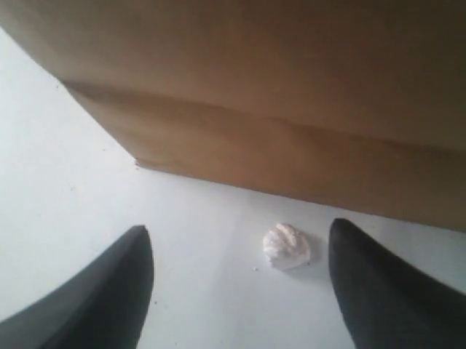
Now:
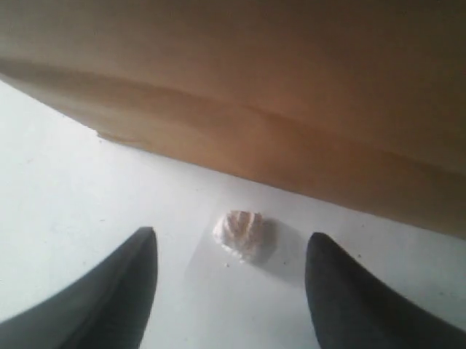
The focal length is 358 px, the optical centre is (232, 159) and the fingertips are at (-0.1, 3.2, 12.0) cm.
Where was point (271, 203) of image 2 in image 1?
[300, 215]
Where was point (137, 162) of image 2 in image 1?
[171, 185]
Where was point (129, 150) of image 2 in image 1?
[162, 175]
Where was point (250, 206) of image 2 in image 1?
[281, 220]
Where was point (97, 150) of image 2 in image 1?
[133, 176]
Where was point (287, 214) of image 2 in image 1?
[320, 225]
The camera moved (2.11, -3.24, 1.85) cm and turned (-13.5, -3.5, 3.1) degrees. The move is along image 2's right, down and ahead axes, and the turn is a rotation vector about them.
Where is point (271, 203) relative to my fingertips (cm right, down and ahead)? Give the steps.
In image 1: (300, 215)
Lens distortion: small
With the camera's turn undone = (300, 215) rotated by (13.5, 3.5, -3.1) degrees = (323, 126)
Shift in y = 126 - 203 = -77 px
Pixels from centre = 126 - 159 = -33 px
Depth = (focal length * move down - pixels from centre * move ahead) / shift = (358 * (-3.24) - (-33) * 1.85) / (-77) = (-1159.92 - (-61.05)) / (-77) = -1098.87 / (-77) = 14.3 cm
Right of the camera = (x - centre x) * depth / focal length = (271 - 232) * 14.3 / 358 = 1.6 cm
Down from the camera = (y - centre y) * depth / focal length = (203 - 159) * 14.3 / 358 = 1.8 cm
Offset = (right, down, depth) - fingertips = (1.6, 1.8, 14.3) - (-0.1, 3.2, 12.0) = (1.7, -1.4, 2.3) cm
Between the fingers? no
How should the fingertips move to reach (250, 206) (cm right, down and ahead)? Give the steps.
In image 1: (281, 220)
Lens distortion: small
With the camera's turn undone = (281, 220) rotated by (13.5, 3.5, -3.1) degrees = (304, 132)
Shift in y = 132 - 206 = -74 px
Pixels from centre = 132 - 159 = -27 px
Depth = (focal length * move down - pixels from centre * move ahead) / shift = (358 * (-3.24) - (-27) * 1.85) / (-74) = (-1159.92 - (-49.95)) / (-74) = -1109.97 / (-74) = 15.0 cm
Right of the camera = (x - centre x) * depth / focal length = (250 - 232) * 15.0 / 358 = 0.8 cm
Down from the camera = (y - centre y) * depth / focal length = (206 - 159) * 15.0 / 358 = 2.0 cm
Offset = (right, down, depth) - fingertips = (0.8, 2.0, 15.0) - (-0.1, 3.2, 12.0) = (0.9, -1.2, 3.0) cm
Between the fingers? no
